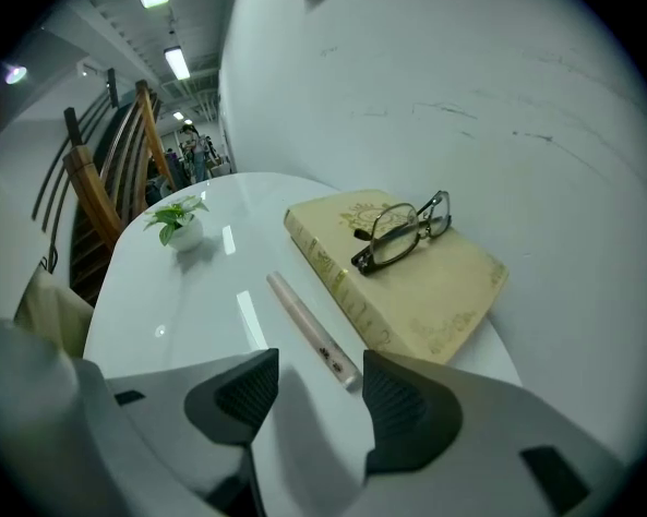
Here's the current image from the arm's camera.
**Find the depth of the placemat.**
Placemat not visible

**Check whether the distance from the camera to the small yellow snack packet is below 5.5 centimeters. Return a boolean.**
Small yellow snack packet not found

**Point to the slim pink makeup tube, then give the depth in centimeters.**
(309, 326), 12.1 centimeters

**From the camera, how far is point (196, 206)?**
About 19.7 centimeters

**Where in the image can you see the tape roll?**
Not visible

